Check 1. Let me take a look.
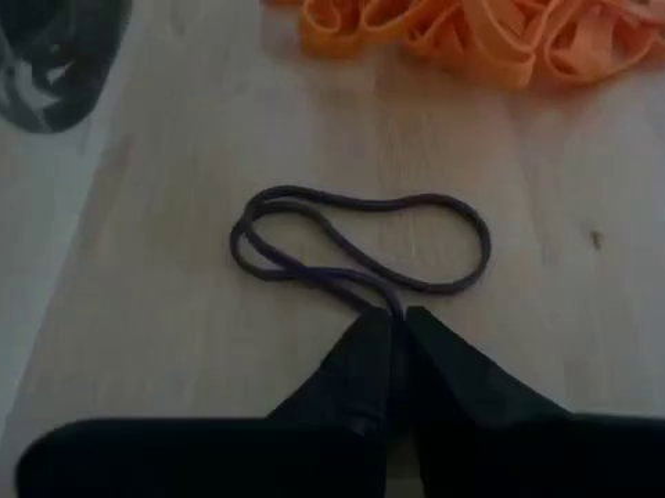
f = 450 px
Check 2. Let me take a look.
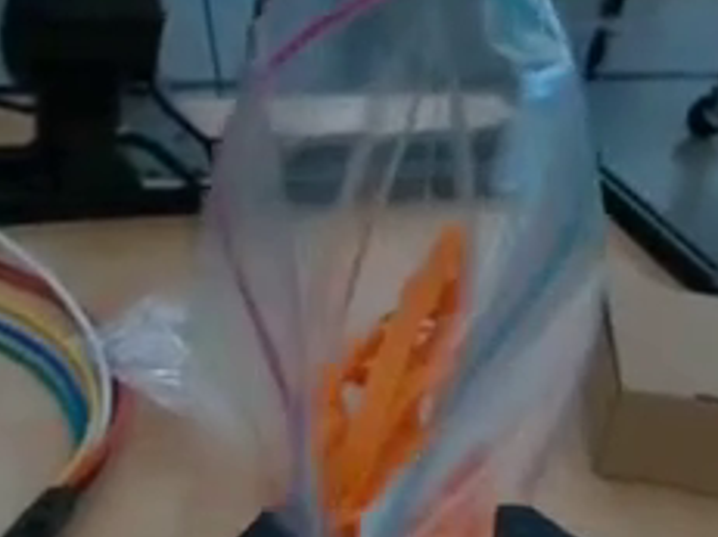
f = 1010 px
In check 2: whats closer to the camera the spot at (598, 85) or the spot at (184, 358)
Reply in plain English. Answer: Measured from the camera, the closer of the spot at (598, 85) and the spot at (184, 358) is the spot at (184, 358).
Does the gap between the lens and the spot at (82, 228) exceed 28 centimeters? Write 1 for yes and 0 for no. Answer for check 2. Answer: 1
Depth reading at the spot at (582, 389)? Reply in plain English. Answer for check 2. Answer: The photo places the spot at (582, 389) at a depth of 53.9 centimeters.
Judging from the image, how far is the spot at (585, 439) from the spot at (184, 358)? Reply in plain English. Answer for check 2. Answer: The spot at (585, 439) and the spot at (184, 358) are 21.1 centimeters apart.
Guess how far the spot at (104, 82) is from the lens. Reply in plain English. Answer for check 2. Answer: The spot at (104, 82) is at a depth of 60.9 centimeters.
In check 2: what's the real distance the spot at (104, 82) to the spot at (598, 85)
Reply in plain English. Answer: In the real scene, the spot at (104, 82) and the spot at (598, 85) are separated by 286.4 centimeters, point to point.
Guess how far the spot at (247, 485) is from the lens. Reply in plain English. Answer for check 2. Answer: The distance from the camera to the spot at (247, 485) is 45.4 centimeters.
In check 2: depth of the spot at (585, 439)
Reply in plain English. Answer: Measured from the camera, the spot at (585, 439) is 51.7 centimeters away.
